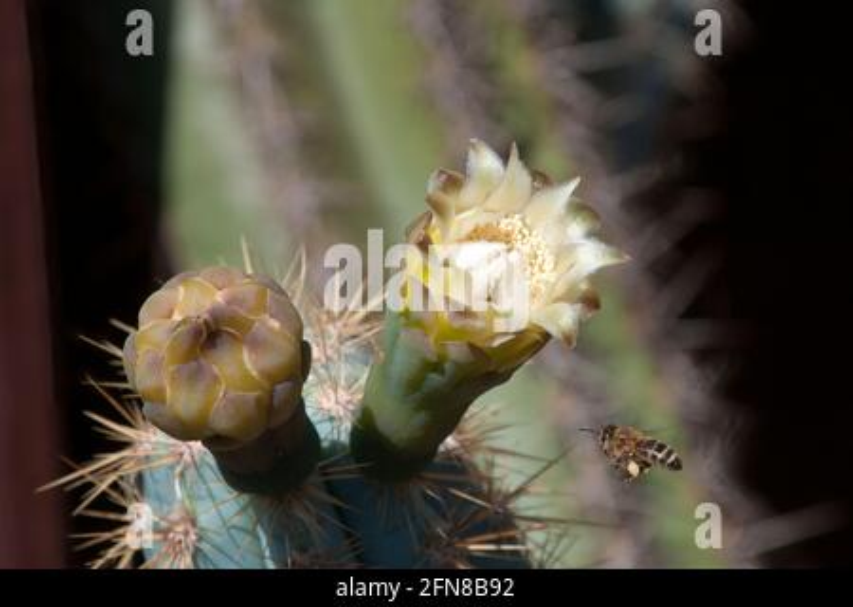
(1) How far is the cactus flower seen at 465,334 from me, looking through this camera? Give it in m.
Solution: ~0.254 m.
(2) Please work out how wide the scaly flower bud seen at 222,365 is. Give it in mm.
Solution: ~27 mm.
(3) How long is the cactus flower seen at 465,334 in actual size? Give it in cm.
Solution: ~4.6 cm.
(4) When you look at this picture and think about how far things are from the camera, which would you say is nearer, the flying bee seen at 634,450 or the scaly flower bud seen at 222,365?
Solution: The scaly flower bud.
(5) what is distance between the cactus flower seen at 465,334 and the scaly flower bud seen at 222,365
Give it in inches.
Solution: ~1.3 in.
